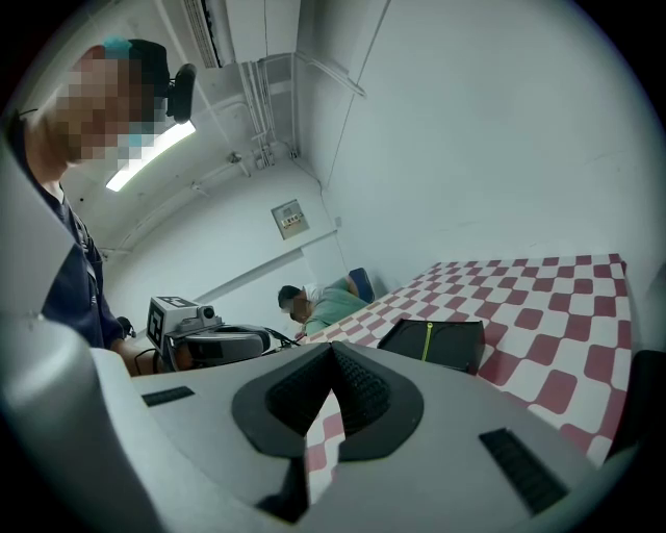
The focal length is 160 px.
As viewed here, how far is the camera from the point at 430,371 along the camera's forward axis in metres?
0.061

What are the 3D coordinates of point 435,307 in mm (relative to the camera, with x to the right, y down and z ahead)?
(408, 172, 551)

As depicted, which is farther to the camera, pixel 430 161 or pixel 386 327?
pixel 430 161

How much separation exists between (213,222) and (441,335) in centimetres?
313.4

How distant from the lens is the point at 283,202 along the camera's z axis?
2.485m

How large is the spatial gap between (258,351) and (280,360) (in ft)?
0.307

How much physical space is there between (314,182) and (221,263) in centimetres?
212.1

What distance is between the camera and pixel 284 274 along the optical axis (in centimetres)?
254.3

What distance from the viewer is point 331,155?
1659 mm

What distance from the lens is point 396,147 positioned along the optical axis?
82.7cm

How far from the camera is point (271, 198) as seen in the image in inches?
96.33

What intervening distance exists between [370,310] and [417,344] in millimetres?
488

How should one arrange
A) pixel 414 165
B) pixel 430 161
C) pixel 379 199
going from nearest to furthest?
1. pixel 430 161
2. pixel 414 165
3. pixel 379 199

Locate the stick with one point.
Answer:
(427, 340)

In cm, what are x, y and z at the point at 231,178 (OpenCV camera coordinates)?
(-180.2, -152.5, 230.2)

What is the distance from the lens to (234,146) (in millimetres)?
1811

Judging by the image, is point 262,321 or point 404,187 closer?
point 404,187

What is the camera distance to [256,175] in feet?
7.861
